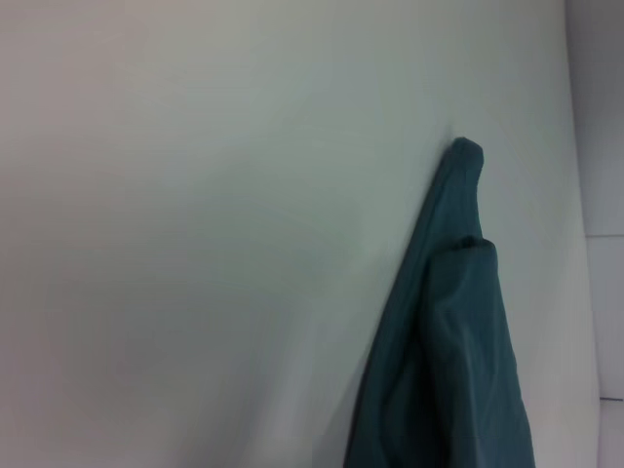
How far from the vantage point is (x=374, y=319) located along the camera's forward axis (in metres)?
0.220

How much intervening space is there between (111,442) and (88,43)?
7.3 cm

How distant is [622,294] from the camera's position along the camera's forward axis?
0.991 m

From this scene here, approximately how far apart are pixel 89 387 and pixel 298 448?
0.080 meters

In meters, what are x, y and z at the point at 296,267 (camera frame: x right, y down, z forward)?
(-0.002, 0.009, 0.172)

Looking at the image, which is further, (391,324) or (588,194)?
(588,194)

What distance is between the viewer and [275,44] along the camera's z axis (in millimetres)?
165

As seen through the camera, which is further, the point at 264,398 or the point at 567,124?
the point at 567,124

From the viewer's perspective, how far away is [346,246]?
201mm

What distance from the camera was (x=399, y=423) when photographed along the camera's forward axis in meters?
0.213

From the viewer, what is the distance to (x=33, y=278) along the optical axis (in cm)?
9.7

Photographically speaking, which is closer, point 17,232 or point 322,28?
point 17,232

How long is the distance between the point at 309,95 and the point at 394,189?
0.075 meters

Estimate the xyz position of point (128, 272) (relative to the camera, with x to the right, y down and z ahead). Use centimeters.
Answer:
(-3.4, 0.7, 11.5)

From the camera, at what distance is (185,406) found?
12.8 cm

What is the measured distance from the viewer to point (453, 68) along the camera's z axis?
0.328 metres

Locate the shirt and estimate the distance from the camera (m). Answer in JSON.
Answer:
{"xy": [454, 370], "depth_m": 0.229}

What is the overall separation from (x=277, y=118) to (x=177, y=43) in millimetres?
42
